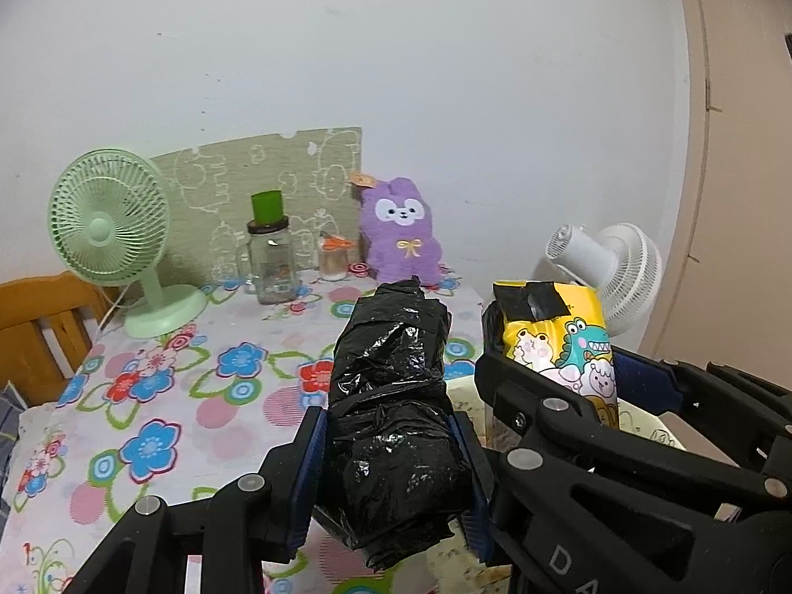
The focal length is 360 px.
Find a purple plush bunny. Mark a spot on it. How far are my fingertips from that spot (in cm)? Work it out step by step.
Where the fingertips would meet: pixel (383, 417), depth ≈ 13.1 cm
Purple plush bunny: pixel (404, 249), depth ≈ 60.5 cm
Forward = object depth - fingertip depth = 60.5 - 13.1 = 47.4 cm
Right of the fingertips ≈ 3.6 cm
Down from the fingertips ≈ -16.7 cm
Straight-line distance = sqrt(forward^2 + right^2 + down^2) = sqrt(47.4^2 + 3.6^2 + (-16.7)^2) = 50.4 cm
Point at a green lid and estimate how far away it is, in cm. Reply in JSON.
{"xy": [266, 204], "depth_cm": 51.8}
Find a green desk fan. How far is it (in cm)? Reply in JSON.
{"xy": [109, 207], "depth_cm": 35.7}
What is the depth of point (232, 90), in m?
0.504
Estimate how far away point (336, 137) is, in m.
0.604
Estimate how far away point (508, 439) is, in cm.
11.8
